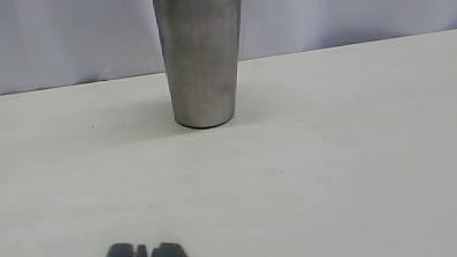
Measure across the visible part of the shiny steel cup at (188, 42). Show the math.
Real span ≈ 7.2 cm
Edges: (160, 42), (238, 42)
Apparent span = 238 − 160 = 78 px
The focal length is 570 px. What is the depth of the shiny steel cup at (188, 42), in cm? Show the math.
Distance = focal length × real span / apparent span = 570 × 7.2 / 78 = 52.6 cm
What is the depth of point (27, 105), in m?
0.649
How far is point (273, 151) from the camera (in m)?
0.501
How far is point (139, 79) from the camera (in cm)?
67.3
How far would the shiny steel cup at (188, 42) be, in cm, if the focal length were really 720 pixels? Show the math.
Distance = focal length × real span / apparent span = 720 × 7.2 / 78 = 66.5 cm
